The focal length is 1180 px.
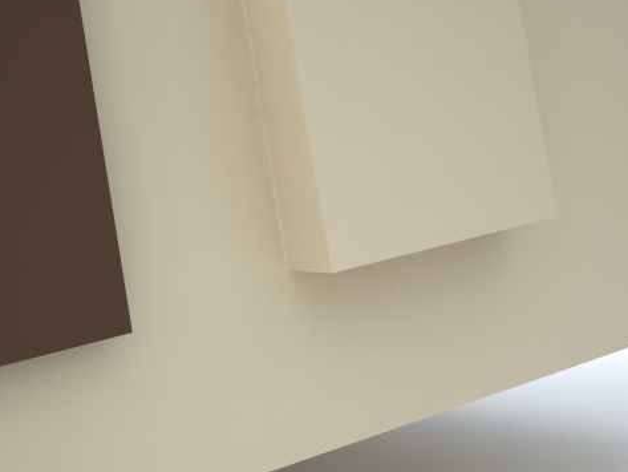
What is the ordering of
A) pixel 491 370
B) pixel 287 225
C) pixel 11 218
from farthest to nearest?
pixel 491 370 > pixel 287 225 > pixel 11 218

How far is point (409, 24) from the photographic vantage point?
4.18 m

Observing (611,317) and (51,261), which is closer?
(51,261)

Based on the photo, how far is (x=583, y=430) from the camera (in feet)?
21.7

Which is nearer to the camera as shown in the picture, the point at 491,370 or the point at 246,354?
the point at 246,354

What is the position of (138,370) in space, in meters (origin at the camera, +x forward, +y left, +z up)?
(3.90, 0.57, -0.43)

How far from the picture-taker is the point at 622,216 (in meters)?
5.15

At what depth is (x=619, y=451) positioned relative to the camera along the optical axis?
618 centimetres

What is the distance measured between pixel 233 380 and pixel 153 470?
399 millimetres

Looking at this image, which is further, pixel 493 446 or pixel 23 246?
pixel 493 446

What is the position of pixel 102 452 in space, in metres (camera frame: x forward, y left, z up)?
(3.83, 0.67, -0.68)

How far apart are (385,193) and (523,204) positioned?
2.09 ft

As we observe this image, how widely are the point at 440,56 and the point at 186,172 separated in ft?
3.36

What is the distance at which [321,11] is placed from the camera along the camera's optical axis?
3.98 m

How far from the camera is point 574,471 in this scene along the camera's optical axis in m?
5.98

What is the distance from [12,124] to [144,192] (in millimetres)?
556

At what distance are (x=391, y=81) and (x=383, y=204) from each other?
431mm

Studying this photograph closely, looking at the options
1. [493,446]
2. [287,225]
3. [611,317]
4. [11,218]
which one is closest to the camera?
[11,218]

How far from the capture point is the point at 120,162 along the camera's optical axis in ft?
12.7

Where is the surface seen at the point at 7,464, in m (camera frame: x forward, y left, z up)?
(3.66, 0.94, -0.69)

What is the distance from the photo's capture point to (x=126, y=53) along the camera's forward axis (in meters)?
3.87

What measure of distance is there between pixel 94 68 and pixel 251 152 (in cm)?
65

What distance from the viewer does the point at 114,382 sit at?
12.6 feet
